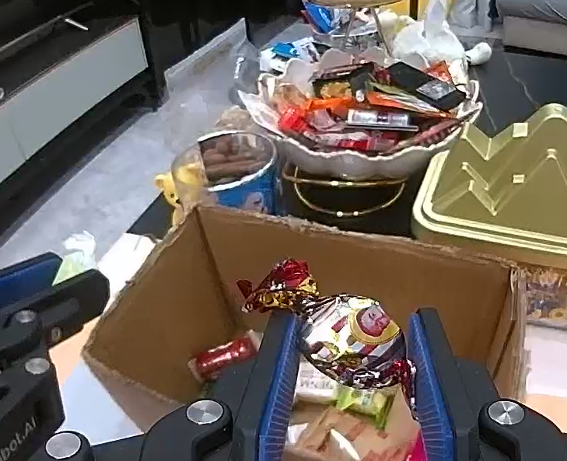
How far away does point (392, 231) sit from the point where this was shot? A rough figure will do. Answer: 53 cm
For point (218, 290) and point (331, 305), which is farther from the camera? Answer: Point (218, 290)
I wonder if point (117, 155) is further away from the camera than point (369, 71). Return a boolean. Answer: True
Please determine whether point (29, 419) is closer to the camera than point (111, 13). Return a boolean. Answer: True
How long would a straight line from point (369, 71) to point (117, 155) be? A rough figure will do. Answer: 123 cm
What's the length of the vector from point (29, 419) to point (392, 231)? A rough figure will do. Answer: 47 cm
In the actual world, point (218, 290) is how far from point (111, 13)? A rough figure will do. Answer: 166 cm
